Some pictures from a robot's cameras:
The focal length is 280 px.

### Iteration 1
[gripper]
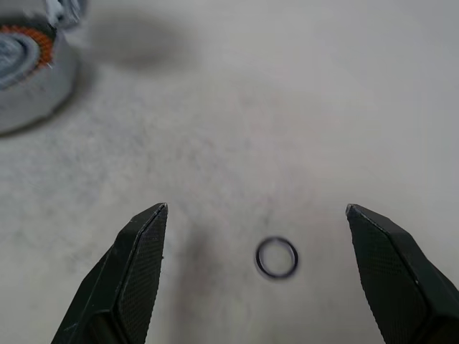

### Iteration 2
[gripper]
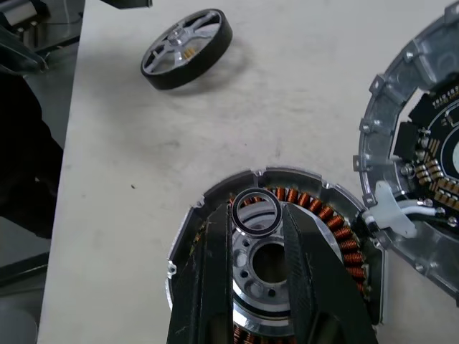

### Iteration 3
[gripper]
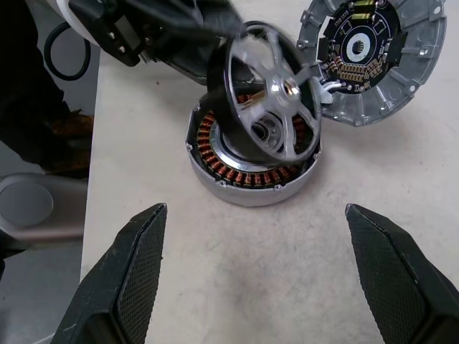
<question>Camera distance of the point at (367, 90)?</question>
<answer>Roughly 6.2 in.</answer>
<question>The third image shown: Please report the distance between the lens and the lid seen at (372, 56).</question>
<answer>Roughly 6.0 in.</answer>
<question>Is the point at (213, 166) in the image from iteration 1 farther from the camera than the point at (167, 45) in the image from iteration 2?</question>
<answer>Nope.</answer>
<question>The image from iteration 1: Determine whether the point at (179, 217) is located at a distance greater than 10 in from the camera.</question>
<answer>Nope.</answer>
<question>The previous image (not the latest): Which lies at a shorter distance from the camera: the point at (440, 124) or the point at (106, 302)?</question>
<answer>The point at (440, 124).</answer>
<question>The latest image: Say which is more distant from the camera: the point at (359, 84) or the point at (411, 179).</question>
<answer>The point at (411, 179).</answer>
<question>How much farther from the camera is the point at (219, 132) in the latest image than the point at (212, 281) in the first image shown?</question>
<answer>2.6 in.</answer>
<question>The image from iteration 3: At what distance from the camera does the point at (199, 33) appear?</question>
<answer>Roughly 4.9 in.</answer>
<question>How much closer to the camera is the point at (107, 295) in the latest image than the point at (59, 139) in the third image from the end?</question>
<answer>3.9 in.</answer>
